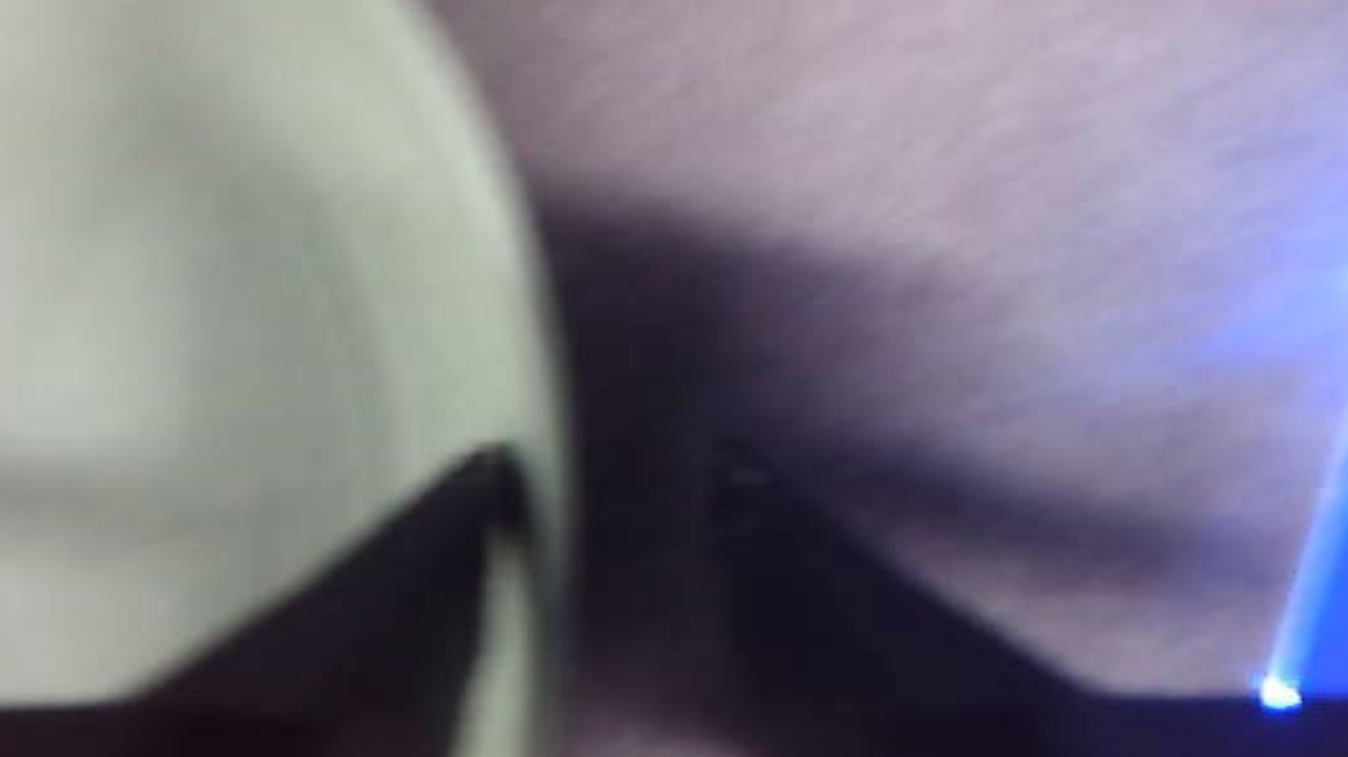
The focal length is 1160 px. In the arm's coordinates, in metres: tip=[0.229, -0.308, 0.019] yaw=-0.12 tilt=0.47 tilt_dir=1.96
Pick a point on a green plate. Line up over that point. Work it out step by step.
Green plate: at (106, 218)
Spot straight below the gripper: (624, 467)
Gap right in the image ≈ -0.065 m
Gap up in the image ≈ 0.031 m
Image right, in the arm's axes = (cos(yaw), sin(yaw)) = (cos(-0.12), sin(-0.12)) = (0.993, -0.120)
Image up, in the arm's axes = (-sin(yaw), cos(yaw)) = (0.120, 0.993)
Move = gap right * image right + gap up * image up = -0.065 * (0.993, -0.120) + 0.031 * (0.120, 0.993) = (-0.061, 0.039) m
Target = tip + move = (0.229, -0.308) + (-0.061, 0.039) = (0.168, -0.269) m
Distance to move = sqrt((-0.061)^2 + 0.039^2) = 0.072 m
Lined up already (within 0.02 m)? 0.072 >= 0.02, so no
